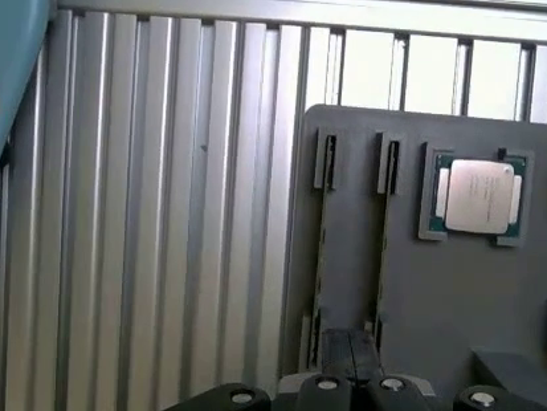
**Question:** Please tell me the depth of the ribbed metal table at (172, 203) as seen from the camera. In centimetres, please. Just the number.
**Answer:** 33.3

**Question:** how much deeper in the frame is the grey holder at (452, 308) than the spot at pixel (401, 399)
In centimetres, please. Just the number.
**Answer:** 21.6

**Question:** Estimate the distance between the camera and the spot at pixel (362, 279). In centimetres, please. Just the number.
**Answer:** 32.1

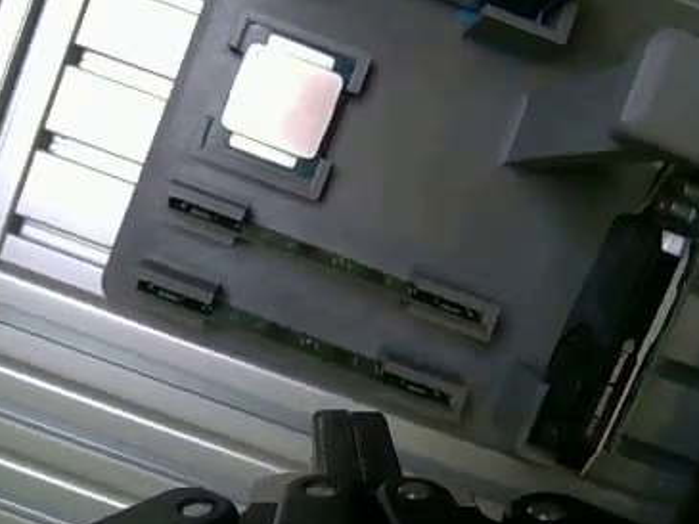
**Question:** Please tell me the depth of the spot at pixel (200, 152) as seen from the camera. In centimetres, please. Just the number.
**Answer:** 30.7

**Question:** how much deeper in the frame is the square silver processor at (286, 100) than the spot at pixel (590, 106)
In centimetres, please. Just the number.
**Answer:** 6.5

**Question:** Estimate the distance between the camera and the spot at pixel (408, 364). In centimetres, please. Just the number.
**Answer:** 33.1

